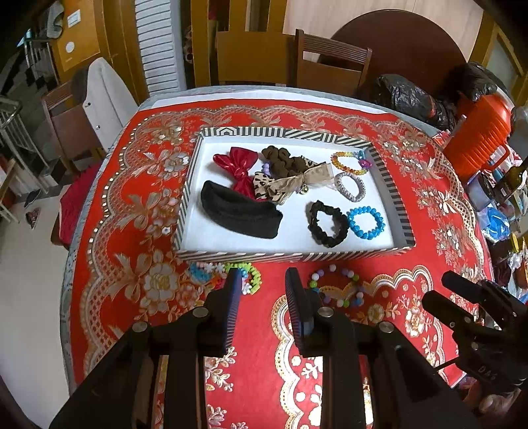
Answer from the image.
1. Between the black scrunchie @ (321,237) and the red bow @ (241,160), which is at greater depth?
The red bow is the farther one.
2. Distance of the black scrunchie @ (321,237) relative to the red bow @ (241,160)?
~16.8 cm
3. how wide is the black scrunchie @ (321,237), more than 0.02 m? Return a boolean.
True
